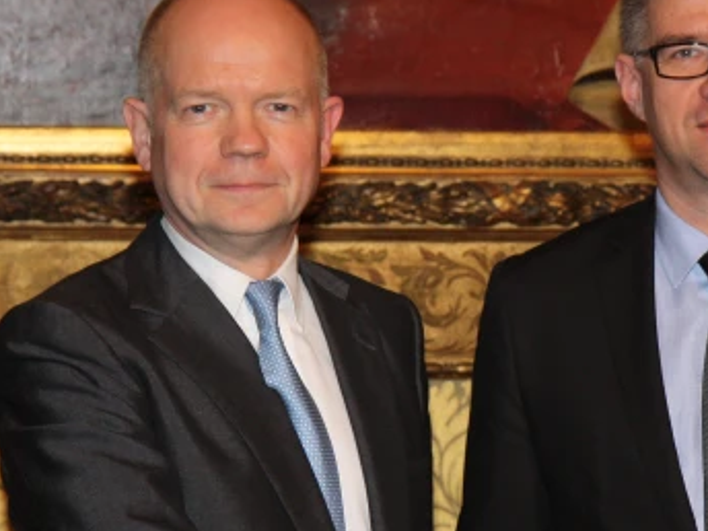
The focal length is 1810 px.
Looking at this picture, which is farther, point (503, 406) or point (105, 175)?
point (105, 175)

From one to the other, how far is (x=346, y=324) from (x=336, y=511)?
1.16 feet

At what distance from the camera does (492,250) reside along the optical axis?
3837 millimetres

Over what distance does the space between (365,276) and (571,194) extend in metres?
0.47

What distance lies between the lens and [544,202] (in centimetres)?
380

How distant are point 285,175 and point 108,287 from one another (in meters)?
0.29

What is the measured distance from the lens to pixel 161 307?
253 centimetres

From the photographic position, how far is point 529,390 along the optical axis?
2718 millimetres

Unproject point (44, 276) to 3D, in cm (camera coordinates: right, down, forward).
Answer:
(-63, 2, 376)

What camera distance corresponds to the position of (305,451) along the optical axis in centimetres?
250

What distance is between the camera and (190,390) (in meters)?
2.47

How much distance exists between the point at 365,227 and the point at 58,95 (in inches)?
26.8

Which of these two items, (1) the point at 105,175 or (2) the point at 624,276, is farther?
(1) the point at 105,175

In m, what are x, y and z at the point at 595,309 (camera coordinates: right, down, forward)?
(0.36, 0.07, 2.70)

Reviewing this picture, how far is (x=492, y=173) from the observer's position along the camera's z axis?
383cm

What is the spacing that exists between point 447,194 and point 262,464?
1472 mm

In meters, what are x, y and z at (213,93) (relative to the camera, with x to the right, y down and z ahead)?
(-0.19, -0.24, 2.55)

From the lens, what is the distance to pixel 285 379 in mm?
2547

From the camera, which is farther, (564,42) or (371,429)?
(564,42)

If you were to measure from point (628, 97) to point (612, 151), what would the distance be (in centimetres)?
107

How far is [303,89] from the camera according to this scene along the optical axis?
2.58 metres
